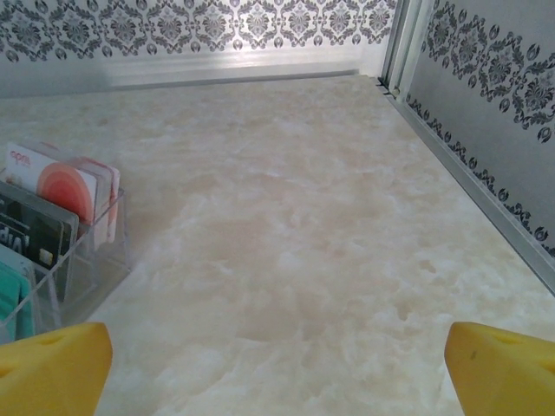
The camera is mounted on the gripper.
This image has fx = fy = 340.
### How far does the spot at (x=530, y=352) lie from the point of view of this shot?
7.2 centimeters

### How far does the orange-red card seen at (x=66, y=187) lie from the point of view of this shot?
22.1 centimeters

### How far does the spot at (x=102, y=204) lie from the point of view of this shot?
22.3 centimeters

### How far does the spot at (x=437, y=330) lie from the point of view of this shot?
22.8 centimeters

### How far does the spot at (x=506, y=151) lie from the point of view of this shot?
36.6 centimeters

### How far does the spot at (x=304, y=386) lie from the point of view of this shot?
20.2 centimeters

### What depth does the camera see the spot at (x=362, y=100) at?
46.1 centimeters

